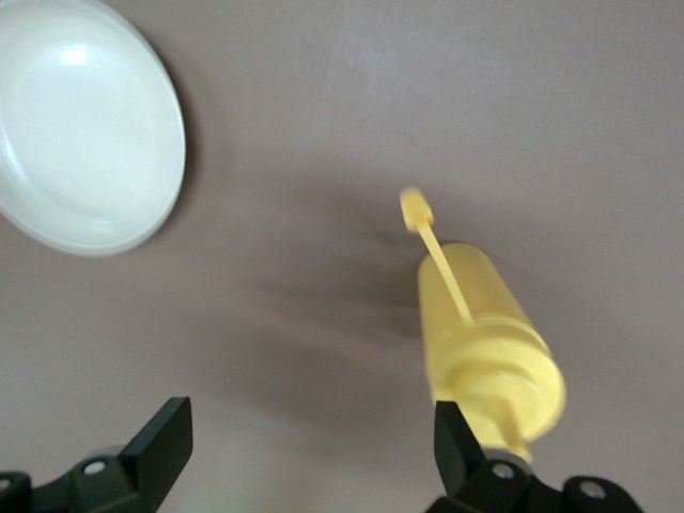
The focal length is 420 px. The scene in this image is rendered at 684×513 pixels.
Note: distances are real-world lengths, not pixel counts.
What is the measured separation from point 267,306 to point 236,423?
0.472 ft

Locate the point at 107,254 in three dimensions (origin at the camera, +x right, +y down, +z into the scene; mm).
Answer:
(-219, -3, 379)

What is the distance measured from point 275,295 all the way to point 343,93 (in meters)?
0.183

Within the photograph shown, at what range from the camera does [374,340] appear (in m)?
0.380

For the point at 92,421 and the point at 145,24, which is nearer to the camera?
the point at 145,24

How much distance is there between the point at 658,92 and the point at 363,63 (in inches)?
8.32

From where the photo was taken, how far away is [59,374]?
439 millimetres

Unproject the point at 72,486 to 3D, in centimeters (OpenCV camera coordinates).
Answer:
(-6.6, 5.6, 10.0)

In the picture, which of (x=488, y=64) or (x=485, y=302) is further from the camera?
(x=488, y=64)

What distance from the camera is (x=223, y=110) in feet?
1.088

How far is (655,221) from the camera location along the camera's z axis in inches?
12.50

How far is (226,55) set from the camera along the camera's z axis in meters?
0.319

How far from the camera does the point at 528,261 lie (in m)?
0.339

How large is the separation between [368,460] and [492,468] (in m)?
0.355

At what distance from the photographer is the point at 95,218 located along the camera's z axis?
0.367m

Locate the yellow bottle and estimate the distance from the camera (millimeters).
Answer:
(486, 352), 184 millimeters

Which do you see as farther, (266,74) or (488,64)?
(266,74)

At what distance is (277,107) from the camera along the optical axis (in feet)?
1.070
